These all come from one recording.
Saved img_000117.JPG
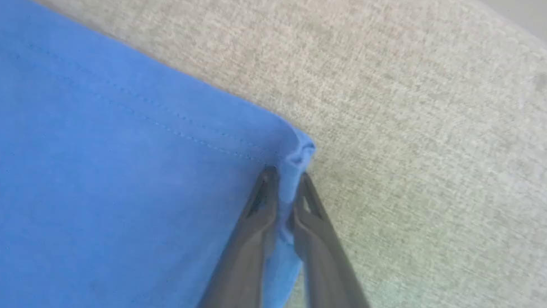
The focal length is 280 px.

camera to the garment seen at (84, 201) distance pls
101 mm
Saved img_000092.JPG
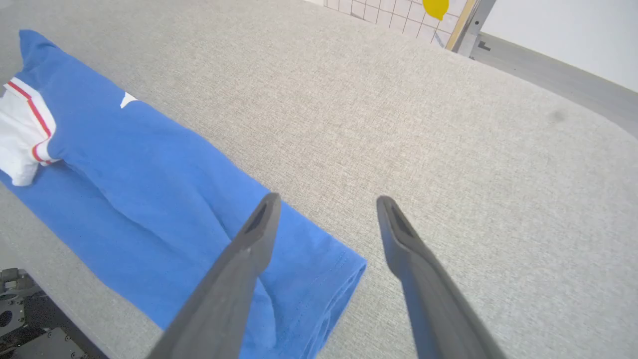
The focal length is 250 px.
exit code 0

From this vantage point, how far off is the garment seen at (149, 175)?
214 mm
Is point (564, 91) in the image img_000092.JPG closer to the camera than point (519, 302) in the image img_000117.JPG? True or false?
false
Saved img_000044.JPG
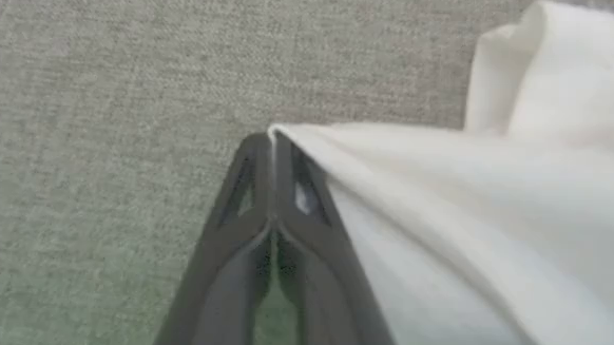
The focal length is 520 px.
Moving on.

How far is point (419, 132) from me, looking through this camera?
101 mm
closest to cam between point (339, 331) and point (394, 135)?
point (339, 331)
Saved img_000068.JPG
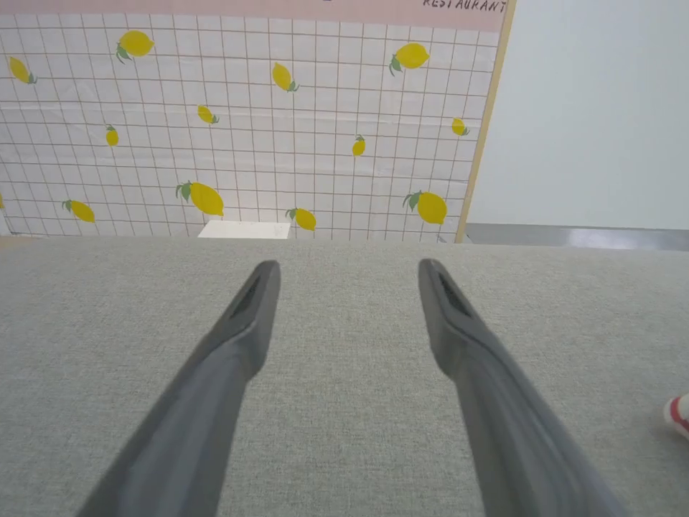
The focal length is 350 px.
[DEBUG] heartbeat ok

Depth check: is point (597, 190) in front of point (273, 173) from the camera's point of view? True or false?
false
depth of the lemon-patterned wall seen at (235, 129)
810 mm
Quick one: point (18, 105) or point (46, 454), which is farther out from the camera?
point (18, 105)
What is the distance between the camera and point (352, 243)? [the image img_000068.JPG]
424 mm
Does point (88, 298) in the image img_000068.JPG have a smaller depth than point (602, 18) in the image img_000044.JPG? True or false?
false
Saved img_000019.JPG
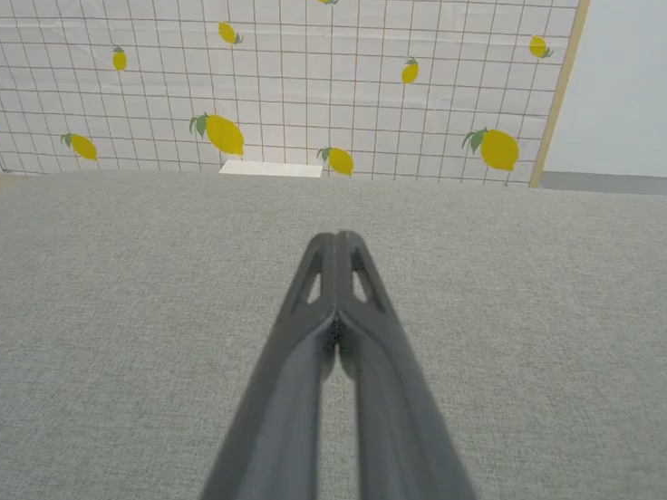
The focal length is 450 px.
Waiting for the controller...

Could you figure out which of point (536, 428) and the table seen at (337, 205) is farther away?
the table seen at (337, 205)
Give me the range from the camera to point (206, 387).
241 mm
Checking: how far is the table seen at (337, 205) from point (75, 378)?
246 mm
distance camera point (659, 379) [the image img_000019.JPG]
251 mm
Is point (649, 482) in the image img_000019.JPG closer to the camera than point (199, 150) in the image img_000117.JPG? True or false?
false
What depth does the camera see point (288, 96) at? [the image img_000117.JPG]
101 mm
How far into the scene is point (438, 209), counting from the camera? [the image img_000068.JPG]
938 mm
